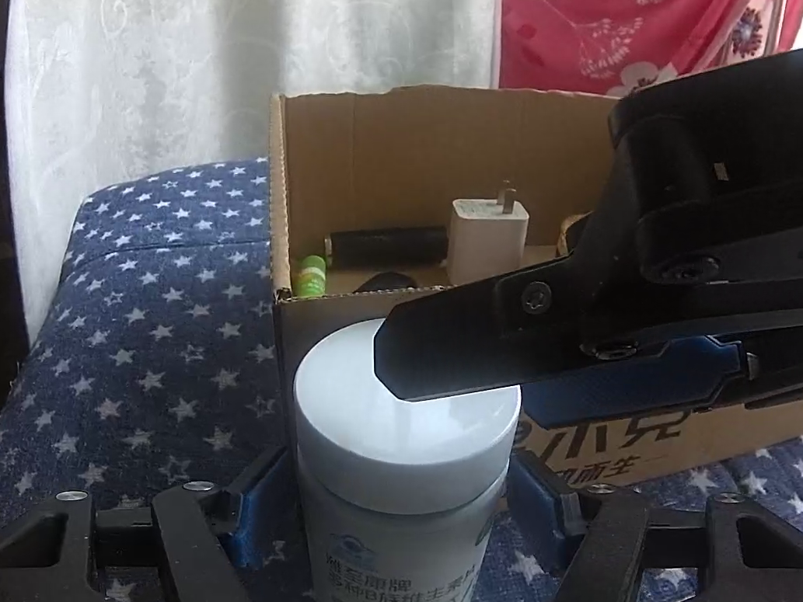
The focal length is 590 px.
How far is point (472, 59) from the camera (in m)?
1.088
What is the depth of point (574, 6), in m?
1.220
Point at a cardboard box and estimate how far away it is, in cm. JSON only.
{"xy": [380, 161], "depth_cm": 36.6}
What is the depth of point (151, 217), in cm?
49.1
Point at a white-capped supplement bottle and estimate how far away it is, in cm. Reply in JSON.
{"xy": [401, 483], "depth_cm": 10.1}
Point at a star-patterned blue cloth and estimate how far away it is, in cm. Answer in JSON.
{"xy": [147, 385], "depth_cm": 32.6}
